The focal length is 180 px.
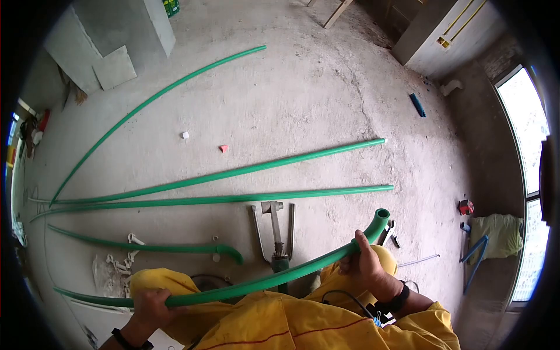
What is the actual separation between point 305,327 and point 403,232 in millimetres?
767

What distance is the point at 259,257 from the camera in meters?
0.639

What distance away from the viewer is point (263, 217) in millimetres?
683

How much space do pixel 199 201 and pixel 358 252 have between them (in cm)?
59.1

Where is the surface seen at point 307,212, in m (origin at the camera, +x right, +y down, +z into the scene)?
(0.110, 0.126, 0.700)

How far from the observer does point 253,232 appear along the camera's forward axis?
65.8 centimetres

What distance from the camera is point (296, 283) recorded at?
0.619 meters

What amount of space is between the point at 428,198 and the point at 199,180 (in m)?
1.194

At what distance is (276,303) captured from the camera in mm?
269

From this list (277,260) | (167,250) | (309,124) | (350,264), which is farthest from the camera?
(309,124)

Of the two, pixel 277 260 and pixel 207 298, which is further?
pixel 277 260

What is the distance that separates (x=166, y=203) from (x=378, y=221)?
2.454ft

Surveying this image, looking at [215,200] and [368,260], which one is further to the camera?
[215,200]

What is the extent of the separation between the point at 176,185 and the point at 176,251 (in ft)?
0.921

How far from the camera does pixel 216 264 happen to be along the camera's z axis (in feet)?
1.993

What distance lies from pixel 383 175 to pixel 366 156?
0.130 m

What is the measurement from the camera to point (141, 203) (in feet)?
2.033

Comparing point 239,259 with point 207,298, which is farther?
point 239,259

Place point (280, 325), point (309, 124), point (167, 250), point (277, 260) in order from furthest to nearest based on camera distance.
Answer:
point (309, 124)
point (167, 250)
point (277, 260)
point (280, 325)

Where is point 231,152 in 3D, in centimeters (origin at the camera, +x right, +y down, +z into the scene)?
(-19.8, -11.6, 71.2)

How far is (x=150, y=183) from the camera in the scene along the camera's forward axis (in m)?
0.656

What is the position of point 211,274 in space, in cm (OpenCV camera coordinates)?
(-27.0, 37.0, 60.0)

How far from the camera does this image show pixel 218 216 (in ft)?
2.153
